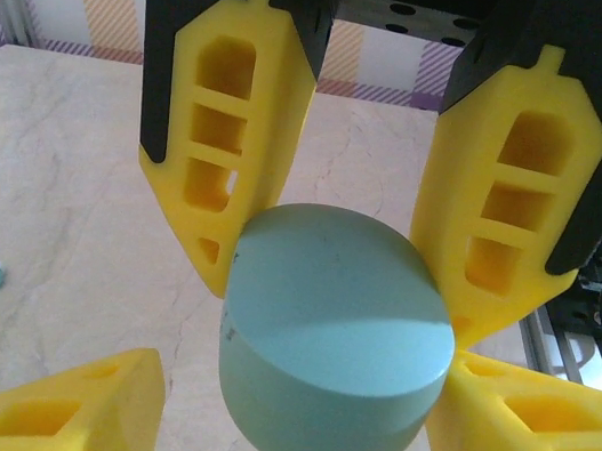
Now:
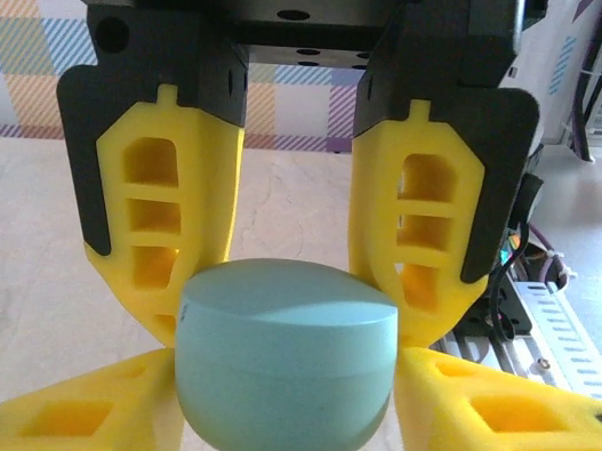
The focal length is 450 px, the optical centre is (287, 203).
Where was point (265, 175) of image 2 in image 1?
[344, 123]
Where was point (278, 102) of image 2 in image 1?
[365, 46]
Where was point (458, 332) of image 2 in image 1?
[558, 326]
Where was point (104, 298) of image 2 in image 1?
[166, 231]
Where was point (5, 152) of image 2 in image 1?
[76, 70]
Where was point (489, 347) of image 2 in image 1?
[595, 349]
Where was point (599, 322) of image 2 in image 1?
out of view
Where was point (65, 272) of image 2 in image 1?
[128, 198]
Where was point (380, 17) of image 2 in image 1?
moved
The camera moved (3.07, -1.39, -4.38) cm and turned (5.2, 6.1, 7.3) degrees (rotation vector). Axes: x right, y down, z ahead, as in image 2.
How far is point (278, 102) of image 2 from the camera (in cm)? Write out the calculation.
In image 1: (365, 46)
Lens distortion: small
Without the rotation = (365, 46) rotated by (-5.2, -6.1, -7.3) degrees = (298, 87)
Shift in x = 298 - 278 = 20 px
Pixels from centre = 298 - 287 = 11 px
Depth = (focal length * move right - pixels from centre * move ahead) / shift = (450 * 3.07 - 11 * (-4.38)) / 20 = (1381.5 - (-48.18)) / 20 = 1429.68 / 20 = 71.5 cm
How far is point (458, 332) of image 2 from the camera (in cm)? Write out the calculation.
In image 1: (558, 326)
Lens distortion: small
Without the rotation = (558, 326) rotated by (-5.2, -6.1, -7.3) degrees = (517, 331)
Shift in x = 517 - 458 = 59 px
Pixels from centre = 517 - 287 = 230 px
Depth = (focal length * move right - pixels from centre * move ahead) / shift = (450 * 3.07 - 230 * (-4.38)) / 59 = (1381.5 - (-1007.4)) / 59 = 2388.9 / 59 = 40.5 cm
